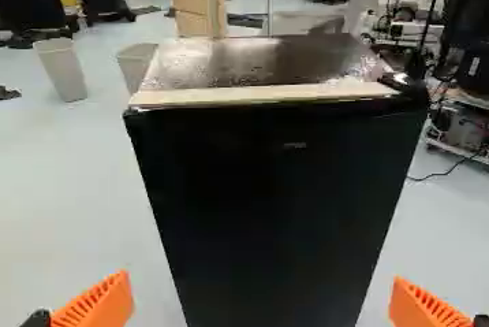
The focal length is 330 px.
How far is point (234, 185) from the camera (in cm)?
56.9
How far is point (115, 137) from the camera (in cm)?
212.5
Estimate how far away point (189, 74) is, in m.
0.594
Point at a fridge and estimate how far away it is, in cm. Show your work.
Location: (272, 226)
Edge pixels: (150, 202), (399, 195)
Apparent span = sqrt((399 - 150)^2 + (202 - 195)^2) = 249 px
True span: about 46.3 cm
Depth = focal length * true span / apparent span = 330 * 46.3 / 249 = 61.4 cm
